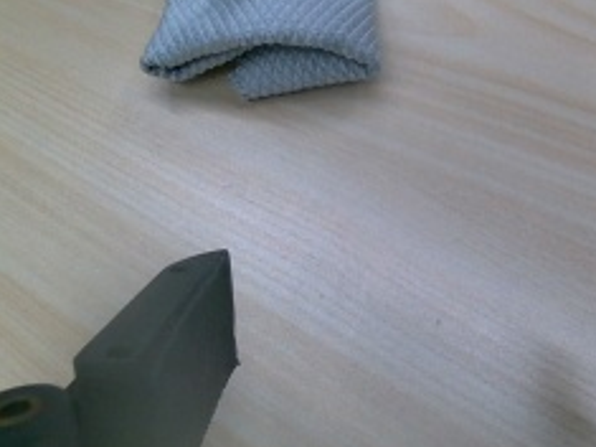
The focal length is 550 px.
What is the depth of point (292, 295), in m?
0.14
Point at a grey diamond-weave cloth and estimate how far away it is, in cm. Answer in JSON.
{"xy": [270, 8], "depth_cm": 15.0}
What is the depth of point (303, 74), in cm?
15.3
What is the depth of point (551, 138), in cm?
14.9
